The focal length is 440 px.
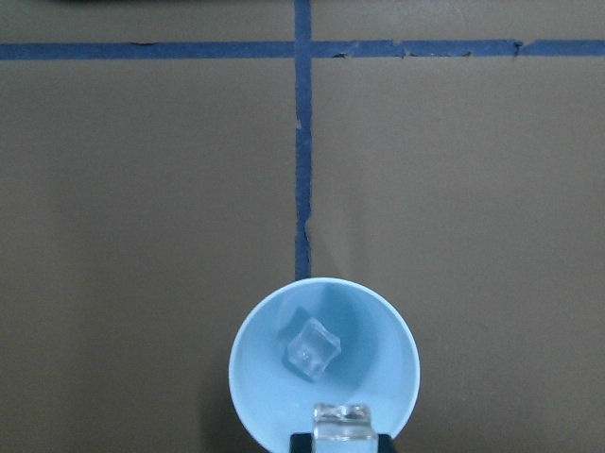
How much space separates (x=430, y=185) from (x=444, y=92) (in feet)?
0.182

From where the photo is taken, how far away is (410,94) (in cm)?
25.6

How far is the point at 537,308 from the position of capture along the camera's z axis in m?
0.256

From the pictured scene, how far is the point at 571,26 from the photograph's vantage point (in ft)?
0.837

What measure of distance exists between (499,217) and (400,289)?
0.235 ft

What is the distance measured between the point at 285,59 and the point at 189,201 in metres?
0.101

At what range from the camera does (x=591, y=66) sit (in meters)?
0.255

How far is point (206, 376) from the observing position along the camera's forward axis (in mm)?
258

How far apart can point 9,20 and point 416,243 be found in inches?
10.83

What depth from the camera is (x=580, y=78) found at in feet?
0.838

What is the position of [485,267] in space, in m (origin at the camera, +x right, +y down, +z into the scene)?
(0.107, 0.025, 0.256)

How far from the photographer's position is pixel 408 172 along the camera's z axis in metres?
0.256

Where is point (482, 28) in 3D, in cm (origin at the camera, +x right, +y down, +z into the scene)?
(10.5, -11.5, 25.6)

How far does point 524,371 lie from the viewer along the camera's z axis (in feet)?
0.841

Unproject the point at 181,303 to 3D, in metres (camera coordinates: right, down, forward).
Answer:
(-0.072, 0.046, 0.258)

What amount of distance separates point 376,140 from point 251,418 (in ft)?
0.537

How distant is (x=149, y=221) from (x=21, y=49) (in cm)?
12.8

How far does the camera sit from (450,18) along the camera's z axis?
25.6 centimetres
